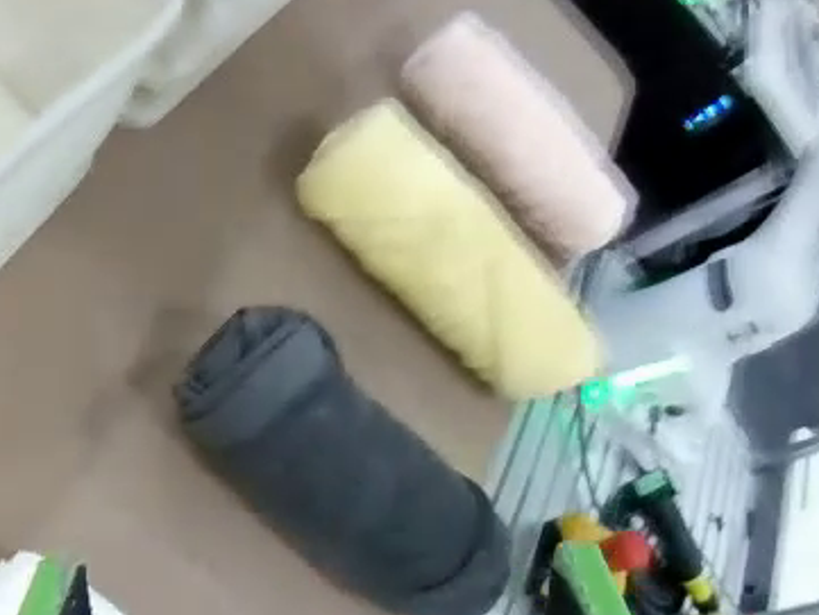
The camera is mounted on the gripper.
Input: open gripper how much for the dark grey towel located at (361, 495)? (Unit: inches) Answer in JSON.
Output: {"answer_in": 3.2}
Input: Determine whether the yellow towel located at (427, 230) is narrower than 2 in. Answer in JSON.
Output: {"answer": false}
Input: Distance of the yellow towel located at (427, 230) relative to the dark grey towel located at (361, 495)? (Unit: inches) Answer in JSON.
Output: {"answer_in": 7.0}
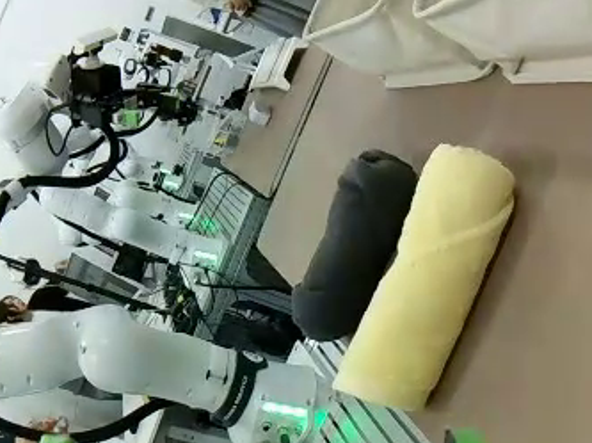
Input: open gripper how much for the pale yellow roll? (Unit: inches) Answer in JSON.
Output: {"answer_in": 2.7}
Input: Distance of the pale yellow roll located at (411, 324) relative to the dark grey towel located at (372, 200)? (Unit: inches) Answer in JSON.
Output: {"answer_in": 7.3}
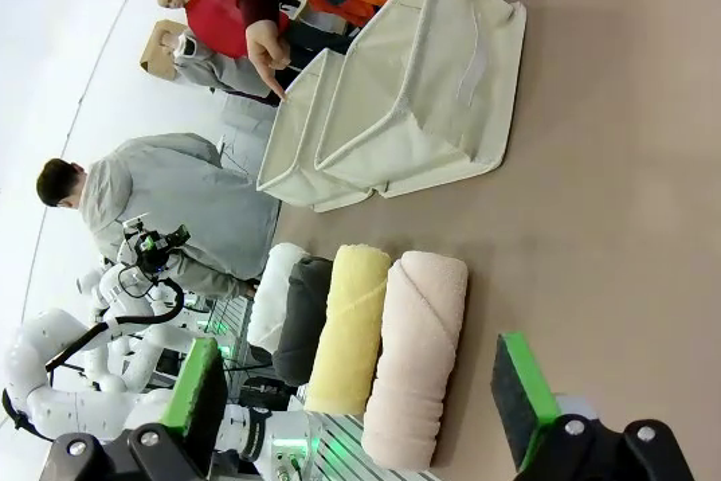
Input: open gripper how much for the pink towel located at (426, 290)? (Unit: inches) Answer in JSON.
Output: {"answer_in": 2.8}
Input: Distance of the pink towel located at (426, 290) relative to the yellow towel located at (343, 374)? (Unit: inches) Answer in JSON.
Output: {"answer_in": 7.5}
